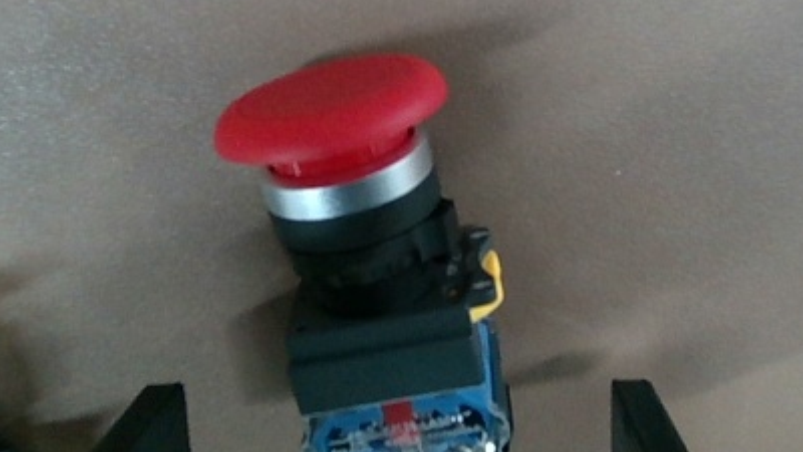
- length estimate for the red cap: 40 mm
- distance camera to the red cap: 127 mm
